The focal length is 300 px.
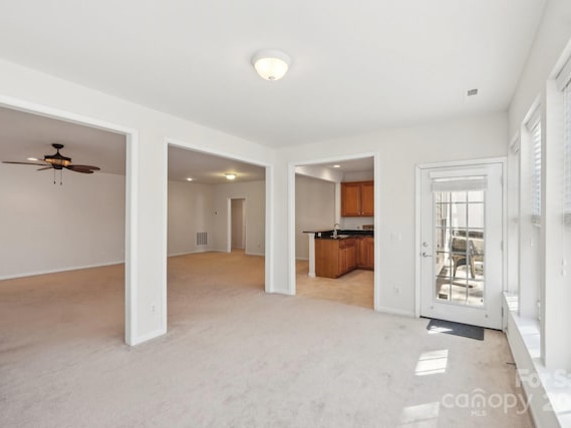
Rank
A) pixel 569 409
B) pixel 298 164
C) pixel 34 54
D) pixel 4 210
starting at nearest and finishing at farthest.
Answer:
pixel 569 409 < pixel 34 54 < pixel 298 164 < pixel 4 210

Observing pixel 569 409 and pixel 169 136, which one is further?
pixel 169 136

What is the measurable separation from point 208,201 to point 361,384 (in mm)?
9712

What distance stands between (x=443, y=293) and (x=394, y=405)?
2.11 metres

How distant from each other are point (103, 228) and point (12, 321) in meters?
4.77

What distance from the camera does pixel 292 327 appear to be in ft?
11.9

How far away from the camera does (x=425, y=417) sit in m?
1.99

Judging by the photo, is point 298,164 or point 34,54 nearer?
point 34,54

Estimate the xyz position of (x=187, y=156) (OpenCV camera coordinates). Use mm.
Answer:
(-1985, -1159, 6240)

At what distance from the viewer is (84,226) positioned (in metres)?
8.03

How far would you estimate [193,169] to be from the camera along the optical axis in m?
7.92

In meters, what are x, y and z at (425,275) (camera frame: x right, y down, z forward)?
(1.84, 0.80, 3.87)

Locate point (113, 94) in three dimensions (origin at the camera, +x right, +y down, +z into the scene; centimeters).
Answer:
(-169, -118, 306)

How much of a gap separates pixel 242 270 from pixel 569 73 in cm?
677

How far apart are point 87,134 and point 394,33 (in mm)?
4428

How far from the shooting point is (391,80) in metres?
2.64

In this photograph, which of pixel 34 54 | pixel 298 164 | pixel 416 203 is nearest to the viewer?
pixel 34 54

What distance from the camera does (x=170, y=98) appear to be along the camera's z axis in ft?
10.3

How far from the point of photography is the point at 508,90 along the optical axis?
2.80 meters

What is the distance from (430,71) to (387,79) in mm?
339

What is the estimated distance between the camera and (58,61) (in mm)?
2442

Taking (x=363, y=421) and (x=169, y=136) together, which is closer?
(x=363, y=421)

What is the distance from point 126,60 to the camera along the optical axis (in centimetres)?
241
